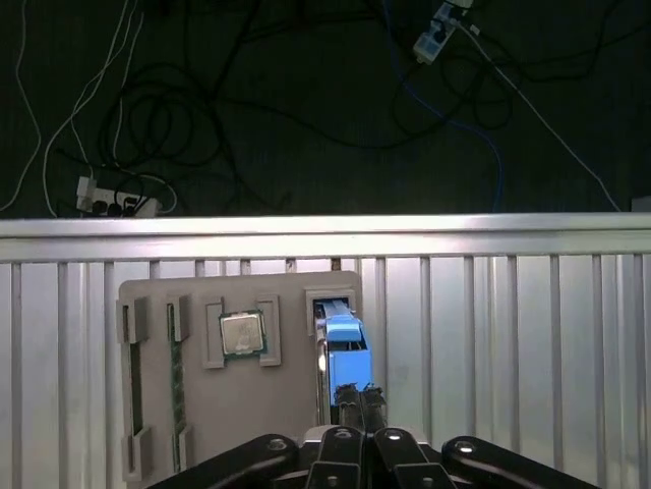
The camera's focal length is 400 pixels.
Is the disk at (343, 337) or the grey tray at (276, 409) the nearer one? When the disk at (343, 337) and the grey tray at (276, 409) are compared by distance to the camera, the closer is the disk.
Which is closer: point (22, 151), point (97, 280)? In the comparison between point (22, 151) and point (97, 280), the closer to the camera is point (97, 280).
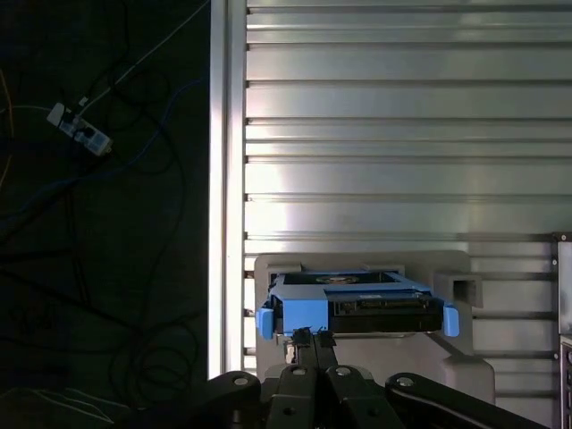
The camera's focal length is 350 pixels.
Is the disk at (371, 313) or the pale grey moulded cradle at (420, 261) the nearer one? When the disk at (371, 313) and the pale grey moulded cradle at (420, 261) are compared by distance to the camera, the closer is the disk.
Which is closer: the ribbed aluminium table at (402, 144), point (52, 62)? In the comparison between the ribbed aluminium table at (402, 144) and point (52, 62), the closer to the camera is the ribbed aluminium table at (402, 144).
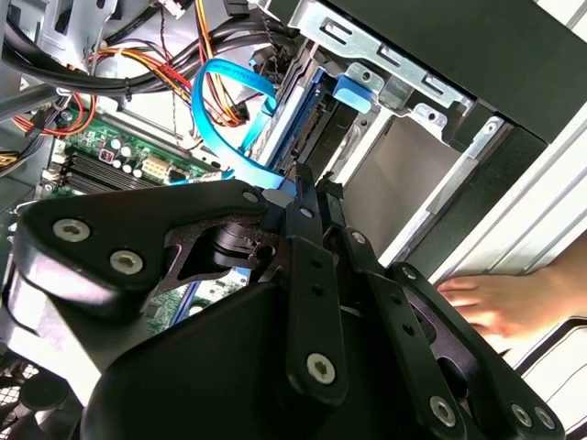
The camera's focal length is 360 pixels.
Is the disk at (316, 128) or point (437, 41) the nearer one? When the disk at (316, 128) and point (437, 41) are compared by distance to the camera, the closer is point (437, 41).
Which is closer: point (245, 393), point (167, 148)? In the comparison between point (245, 393) and point (167, 148), the closer to the camera is point (245, 393).
